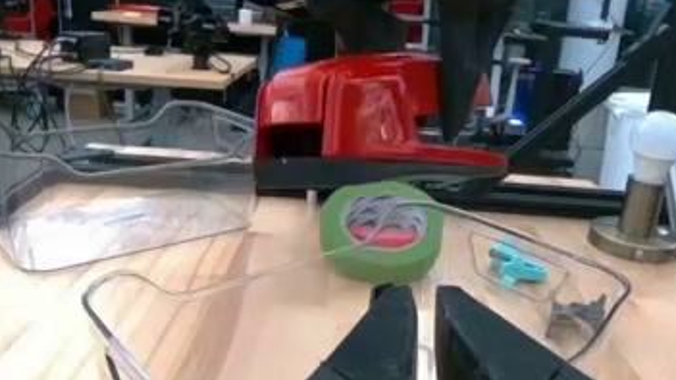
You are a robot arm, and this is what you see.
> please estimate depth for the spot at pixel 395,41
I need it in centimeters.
Looks like 32.0 cm.
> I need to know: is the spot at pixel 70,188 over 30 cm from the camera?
Yes.
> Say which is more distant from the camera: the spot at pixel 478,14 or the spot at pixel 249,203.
Looks like the spot at pixel 249,203.
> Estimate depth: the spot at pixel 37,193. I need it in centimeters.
I'd estimate 55.4 cm.
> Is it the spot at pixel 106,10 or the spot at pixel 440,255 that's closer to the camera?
That's the spot at pixel 440,255.
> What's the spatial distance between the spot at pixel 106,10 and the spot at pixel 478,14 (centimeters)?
About 455.8 cm apart.
